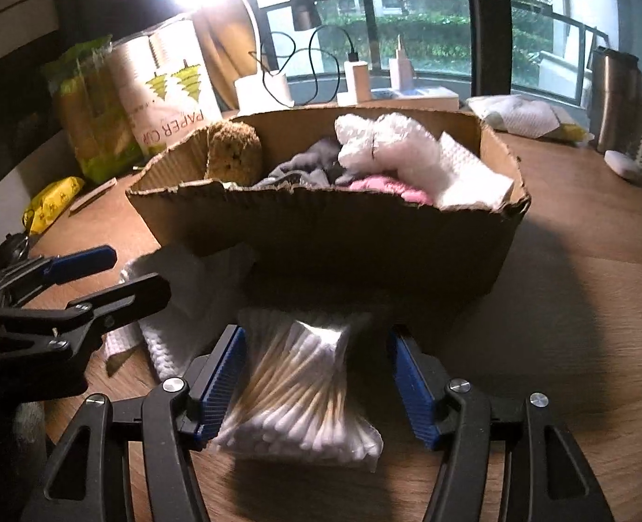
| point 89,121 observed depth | 309 mm. |
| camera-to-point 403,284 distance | 157 mm. |
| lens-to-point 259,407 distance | 103 mm. |
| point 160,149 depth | 371 mm. |
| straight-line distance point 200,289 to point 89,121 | 422 mm. |
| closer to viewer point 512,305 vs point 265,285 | Point 512,305. |
